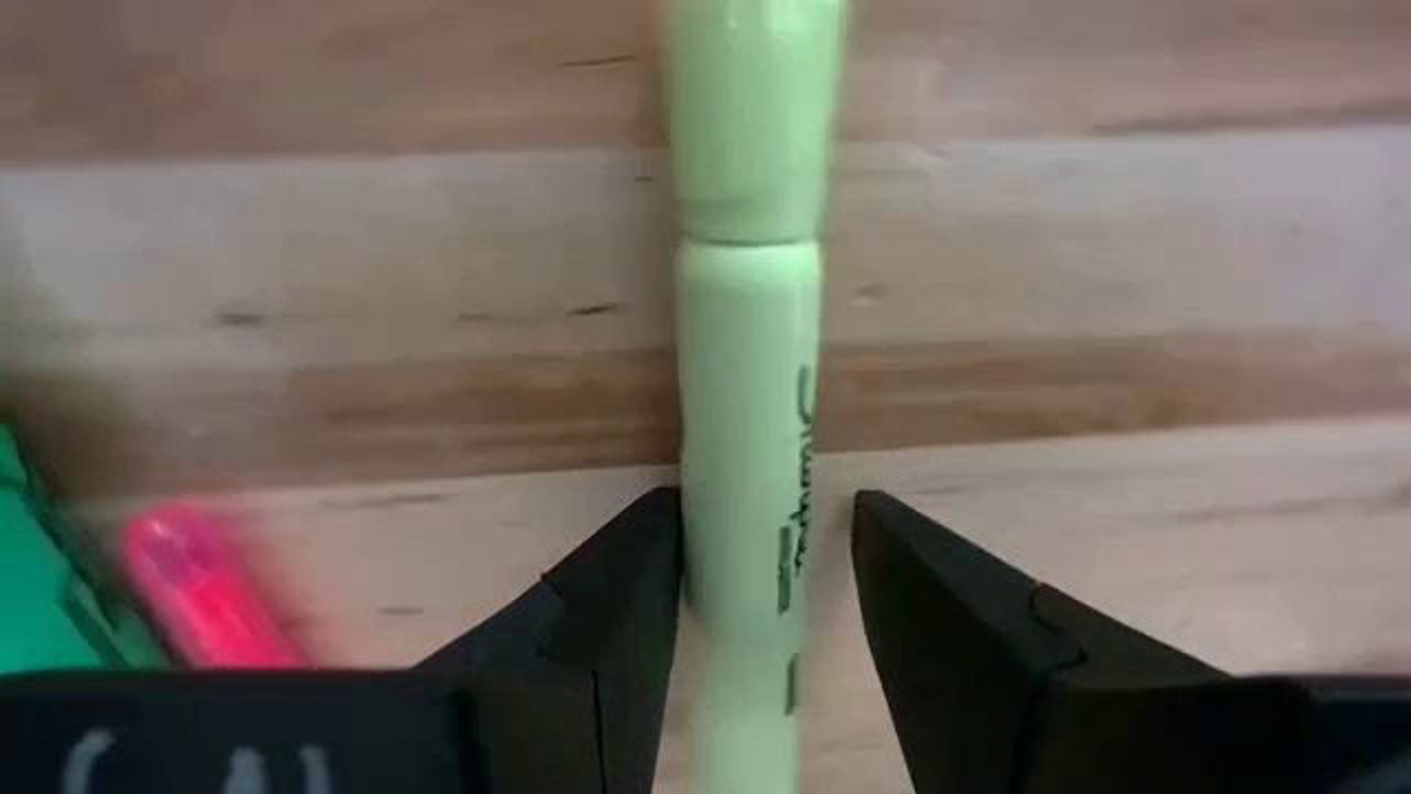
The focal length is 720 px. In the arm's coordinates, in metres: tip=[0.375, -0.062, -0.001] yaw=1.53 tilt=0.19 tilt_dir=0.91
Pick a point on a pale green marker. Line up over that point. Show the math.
Pale green marker: at (750, 331)
Spot straight below the gripper: (776, 527)
Gap right in the picture ≈ -0.008 m
Gap up in the picture ≈ 0.038 m
Picture right, in the arm's axes = (cos(yaw), sin(yaw)) = (cos(1.53), sin(1.53)) = (0.041, 0.999)
Picture up, in the arm's axes = (-sin(yaw), cos(yaw)) = (-0.999, 0.041)
Move = gap right · picture right + gap up · picture up = -0.008 · (0.041, 0.999) + 0.038 · (-0.999, 0.041) = (-0.038, -0.006) m
New position = tip + move = (0.375, -0.062) + (-0.038, -0.006) = (0.337, -0.068) m
Distance to move = √((-0.038)² + (-0.006)²) = 0.038 m
Lined up before moving (within 0.02 m)? 0.038 ≥ 0.02, so no
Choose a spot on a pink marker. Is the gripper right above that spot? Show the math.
Pink marker: at (199, 596)
Spot straight below the gripper: (776, 527)
Gap right in the picture ≈ -0.081 m
Gap up in the picture ≈ 0.001 m
Picture right, in the arm's axes = (cos(yaw), sin(yaw)) = (cos(1.53), sin(1.53)) = (0.041, 0.999)
Picture up, in the arm's axes = (-sin(yaw), cos(yaw)) = (-0.999, 0.041)
Move = gap right · picture right + gap up · picture up = -0.081 · (0.041, 0.999) + 0.001 · (-0.999, 0.041) = (-0.004, -0.081) m
New position = tip + move = (0.375, -0.062) + (-0.004, -0.081) = (0.371, -0.143) m
Distance to move = √((-0.004)² + (-0.081)²) = 0.081 m
Lined up (within 0.02 m)? 0.081 ≥ 0.02, so no
